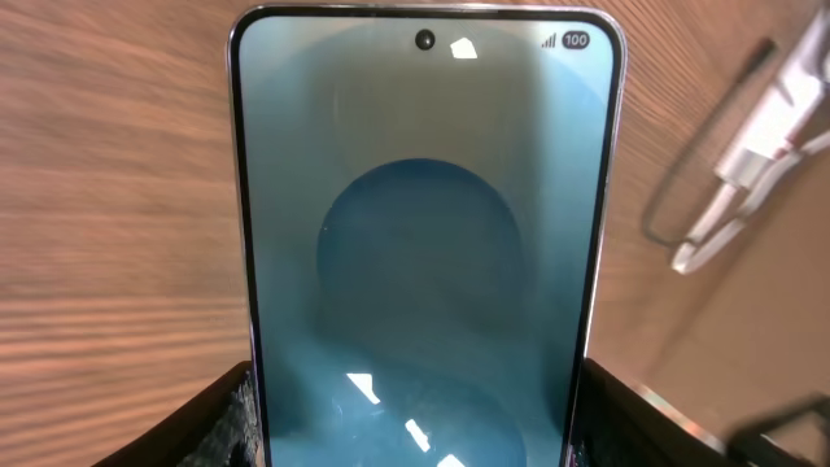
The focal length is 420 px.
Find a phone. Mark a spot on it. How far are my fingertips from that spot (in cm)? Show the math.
Where the fingertips would meet: at (412, 383), depth ≈ 9.5 cm
Phone: at (424, 114), depth ≈ 8.0 cm
Ahead = object depth - fingertip depth = 8.0 - 9.5 = -1.5 cm
Right of the fingertips ≈ 0.3 cm
Down from the fingertips ≈ -5.7 cm
Total distance = √(ahead² + right² + down²) = √((-1.5)² + 0.3² + (-5.7)²) = 5.9 cm
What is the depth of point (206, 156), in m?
0.126
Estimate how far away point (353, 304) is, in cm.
8.8
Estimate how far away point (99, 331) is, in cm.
13.5
